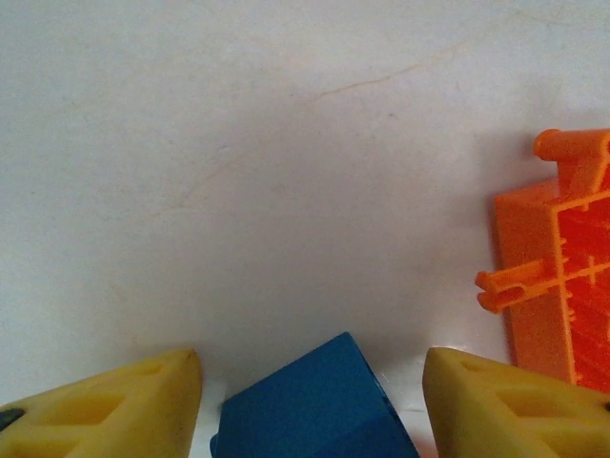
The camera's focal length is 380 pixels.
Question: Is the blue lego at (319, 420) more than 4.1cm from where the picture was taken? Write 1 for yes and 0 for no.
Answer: 1

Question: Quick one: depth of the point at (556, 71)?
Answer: 9.1cm.

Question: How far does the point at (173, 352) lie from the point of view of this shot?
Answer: 8.7cm.

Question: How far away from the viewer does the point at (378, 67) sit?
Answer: 8.6cm.

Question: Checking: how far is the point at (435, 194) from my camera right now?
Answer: 9.4cm.

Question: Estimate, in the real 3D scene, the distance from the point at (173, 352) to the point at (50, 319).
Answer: 3.1cm.

